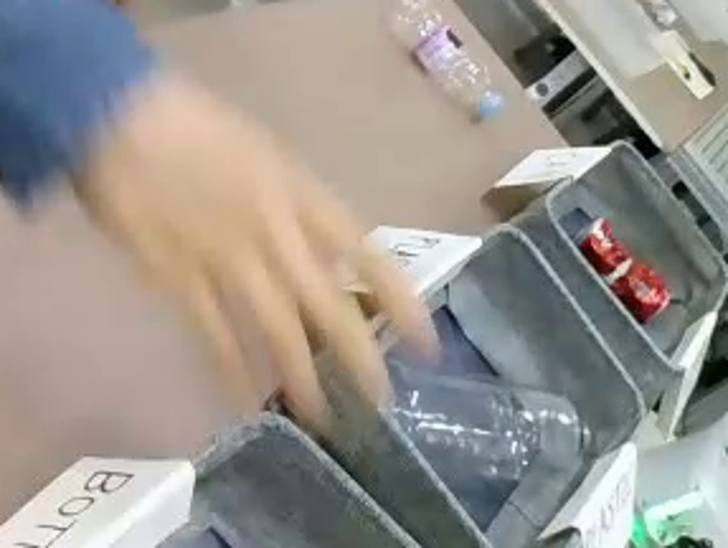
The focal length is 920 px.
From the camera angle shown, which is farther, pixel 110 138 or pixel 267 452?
pixel 267 452

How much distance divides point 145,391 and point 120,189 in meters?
0.254

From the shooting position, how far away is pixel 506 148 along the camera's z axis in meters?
1.099

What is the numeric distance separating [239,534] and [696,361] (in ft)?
1.799

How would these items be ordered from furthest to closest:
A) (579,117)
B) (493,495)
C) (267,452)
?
(579,117)
(493,495)
(267,452)

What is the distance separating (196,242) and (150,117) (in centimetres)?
5.7

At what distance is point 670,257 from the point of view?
109.0cm

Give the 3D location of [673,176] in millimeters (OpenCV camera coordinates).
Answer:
(709, -237, 2046)

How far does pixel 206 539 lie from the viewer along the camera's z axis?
0.563m

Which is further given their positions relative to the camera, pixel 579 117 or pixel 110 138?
pixel 579 117

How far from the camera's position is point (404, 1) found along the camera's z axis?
3.560 ft

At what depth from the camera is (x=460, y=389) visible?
766 millimetres

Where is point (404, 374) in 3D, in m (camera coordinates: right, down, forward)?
(0.032, 0.081, 0.743)

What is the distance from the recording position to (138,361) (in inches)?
24.42

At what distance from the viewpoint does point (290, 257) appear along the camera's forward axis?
0.400 m

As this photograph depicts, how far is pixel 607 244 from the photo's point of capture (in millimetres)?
1029

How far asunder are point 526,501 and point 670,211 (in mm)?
485

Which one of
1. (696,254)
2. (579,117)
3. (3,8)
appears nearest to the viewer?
(3,8)

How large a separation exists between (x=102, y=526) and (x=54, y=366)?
6.30 inches

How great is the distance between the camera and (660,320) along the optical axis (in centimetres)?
105.8

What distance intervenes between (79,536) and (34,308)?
197mm

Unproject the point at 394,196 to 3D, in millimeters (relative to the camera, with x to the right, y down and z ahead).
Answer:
(29, -76, 904)
